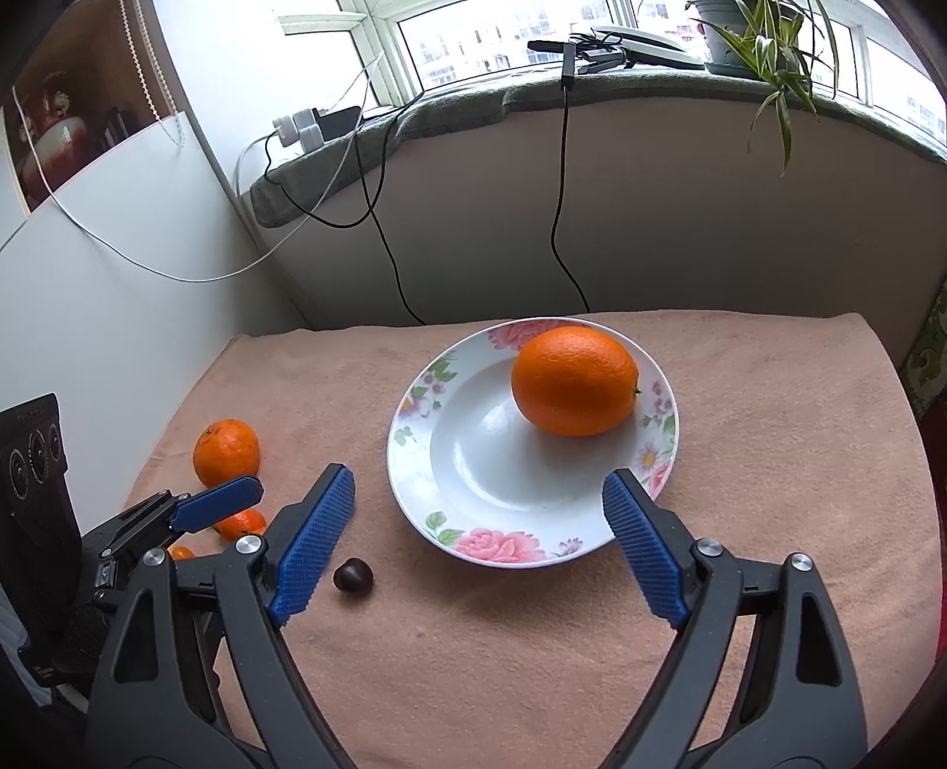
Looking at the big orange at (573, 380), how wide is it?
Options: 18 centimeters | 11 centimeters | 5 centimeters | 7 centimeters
7 centimeters
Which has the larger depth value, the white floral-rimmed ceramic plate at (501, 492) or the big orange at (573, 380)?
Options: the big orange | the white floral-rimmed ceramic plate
the white floral-rimmed ceramic plate
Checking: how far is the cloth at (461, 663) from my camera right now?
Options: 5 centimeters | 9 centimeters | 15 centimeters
15 centimeters
